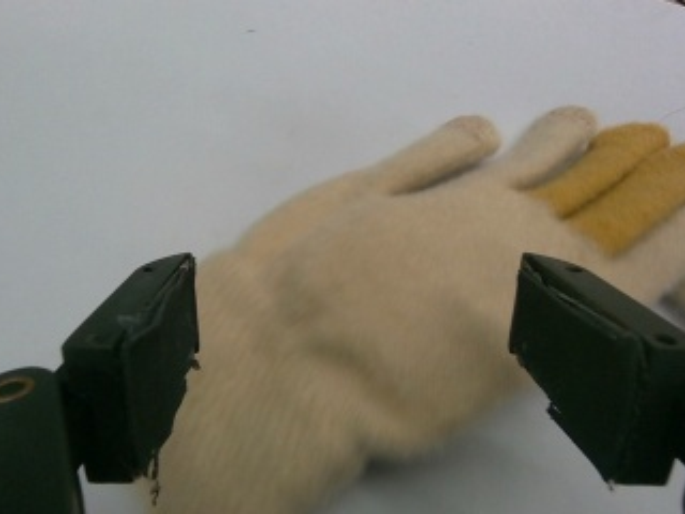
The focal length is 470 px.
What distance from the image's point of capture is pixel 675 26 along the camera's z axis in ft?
0.762

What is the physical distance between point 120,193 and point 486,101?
15.2 cm

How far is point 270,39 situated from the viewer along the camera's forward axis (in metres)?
0.215

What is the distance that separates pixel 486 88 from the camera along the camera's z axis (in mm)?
203

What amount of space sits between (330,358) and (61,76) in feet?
0.609

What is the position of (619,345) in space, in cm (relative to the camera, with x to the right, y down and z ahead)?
(4.0, 1.3, 6.9)

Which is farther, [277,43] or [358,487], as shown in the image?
[277,43]

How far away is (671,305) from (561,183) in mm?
50

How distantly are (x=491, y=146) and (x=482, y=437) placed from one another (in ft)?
0.324

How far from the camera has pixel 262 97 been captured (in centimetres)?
19.5

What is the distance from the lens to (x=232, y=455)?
0.091 metres

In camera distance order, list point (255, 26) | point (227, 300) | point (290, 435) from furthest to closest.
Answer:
point (255, 26) > point (227, 300) > point (290, 435)

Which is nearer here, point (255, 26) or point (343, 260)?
point (343, 260)

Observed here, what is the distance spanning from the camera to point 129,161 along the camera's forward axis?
0.574ft

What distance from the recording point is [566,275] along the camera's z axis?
0.281 ft

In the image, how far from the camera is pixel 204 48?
0.210m

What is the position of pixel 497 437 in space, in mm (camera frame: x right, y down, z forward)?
(42, 49, 129)
